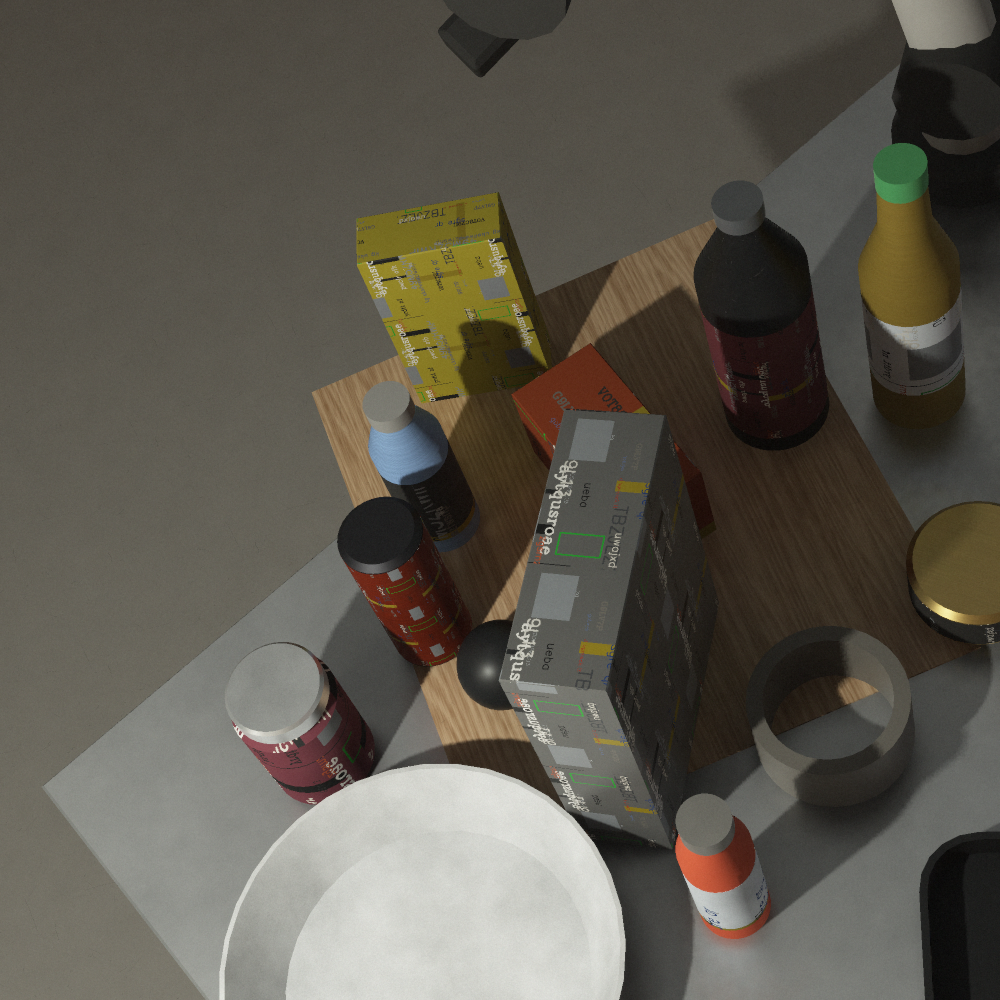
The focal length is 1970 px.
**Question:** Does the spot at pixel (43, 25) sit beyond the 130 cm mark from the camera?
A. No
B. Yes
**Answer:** B.

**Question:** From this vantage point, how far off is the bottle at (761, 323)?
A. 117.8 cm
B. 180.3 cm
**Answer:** A.

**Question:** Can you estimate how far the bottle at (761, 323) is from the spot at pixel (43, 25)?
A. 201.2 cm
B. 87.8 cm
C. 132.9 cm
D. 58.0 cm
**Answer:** A.

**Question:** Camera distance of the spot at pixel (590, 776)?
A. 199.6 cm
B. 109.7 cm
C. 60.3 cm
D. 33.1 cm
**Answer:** B.

